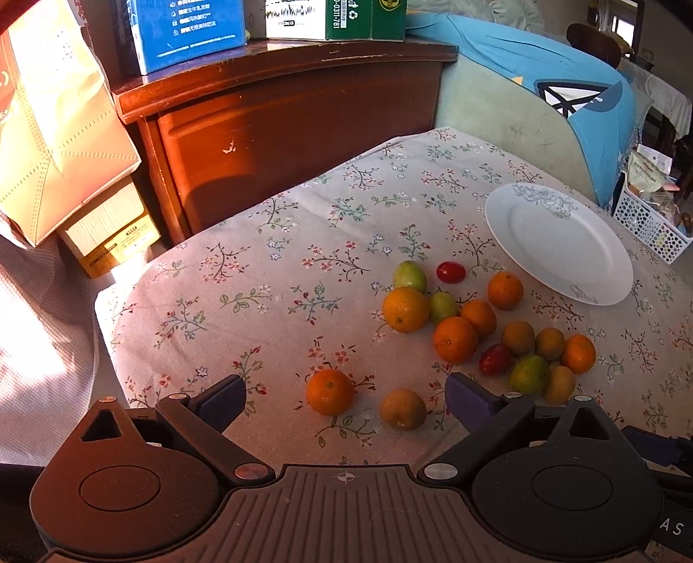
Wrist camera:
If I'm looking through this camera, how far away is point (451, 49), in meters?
0.38 m.

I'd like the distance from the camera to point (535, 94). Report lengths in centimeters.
35 cm.

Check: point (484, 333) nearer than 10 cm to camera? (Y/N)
N.

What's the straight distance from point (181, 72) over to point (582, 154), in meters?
0.51 m.

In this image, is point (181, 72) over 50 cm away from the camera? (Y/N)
N.

